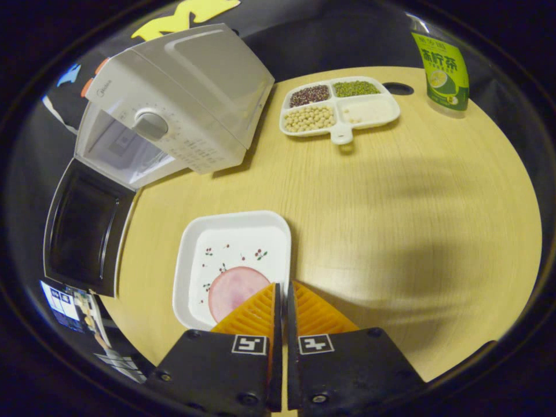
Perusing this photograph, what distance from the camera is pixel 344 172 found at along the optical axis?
16.5 cm

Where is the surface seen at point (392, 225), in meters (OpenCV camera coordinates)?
(0.090, 0.015, 0.124)

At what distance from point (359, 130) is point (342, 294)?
7.43 inches

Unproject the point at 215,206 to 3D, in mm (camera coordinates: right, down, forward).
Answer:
(-83, -3, 232)

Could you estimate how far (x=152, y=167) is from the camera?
1.082 feet

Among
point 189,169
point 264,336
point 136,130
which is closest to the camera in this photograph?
point 264,336

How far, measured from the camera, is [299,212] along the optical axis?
170 mm

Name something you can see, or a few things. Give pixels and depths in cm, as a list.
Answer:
- wooden counter (397,202): 12.9 cm
- white square ceramic plate (194,255): 20.3 cm

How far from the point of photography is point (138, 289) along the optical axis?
9.97 inches

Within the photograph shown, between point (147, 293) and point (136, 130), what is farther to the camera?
point (147, 293)

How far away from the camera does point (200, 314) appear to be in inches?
6.32

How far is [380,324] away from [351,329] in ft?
0.159

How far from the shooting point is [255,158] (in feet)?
0.776

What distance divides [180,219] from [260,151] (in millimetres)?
170

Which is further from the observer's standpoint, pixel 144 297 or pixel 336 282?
pixel 144 297

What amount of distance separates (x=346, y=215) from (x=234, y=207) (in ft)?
0.420

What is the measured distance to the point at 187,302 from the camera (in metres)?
0.172

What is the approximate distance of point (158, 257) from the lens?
0.253 metres
